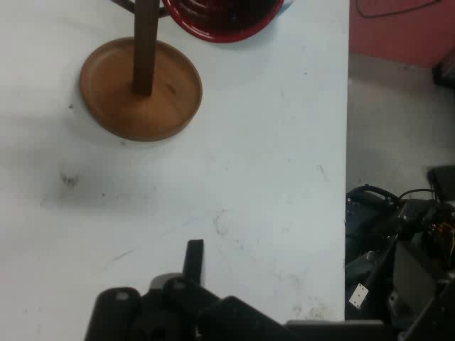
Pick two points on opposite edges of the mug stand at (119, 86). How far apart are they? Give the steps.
Real span ≈ 14.1 cm
Edges: (86, 104), (181, 53)
Span in the image = √((181 − 86)² + (104 − 53)²) = 108 px
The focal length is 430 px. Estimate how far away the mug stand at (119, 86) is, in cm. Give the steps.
Distance from the camera = focal length × real span ÷ span in the image = 430 × 14.1 ÷ 108 = 56.1 cm
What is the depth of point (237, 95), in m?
0.58
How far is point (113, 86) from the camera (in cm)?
53.0
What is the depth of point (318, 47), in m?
0.65
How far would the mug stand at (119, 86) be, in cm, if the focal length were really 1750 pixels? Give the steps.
Distance from the camera = focal length × real span ÷ span in the image = 1750 × 14.1 ÷ 108 = 228.5 cm
